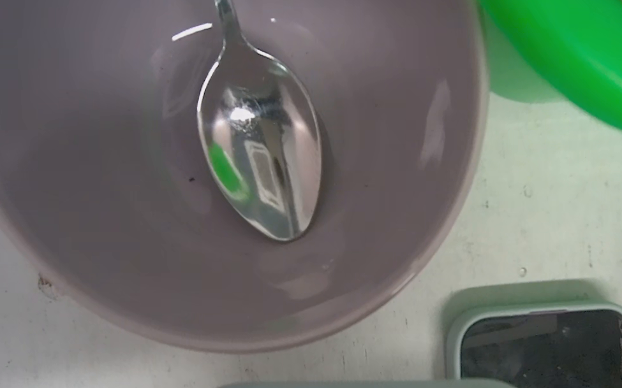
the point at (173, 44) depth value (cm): 14
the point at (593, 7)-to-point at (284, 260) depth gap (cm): 6
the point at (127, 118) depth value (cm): 13
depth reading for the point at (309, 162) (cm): 13
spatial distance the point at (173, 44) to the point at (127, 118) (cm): 3
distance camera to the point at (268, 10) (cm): 14
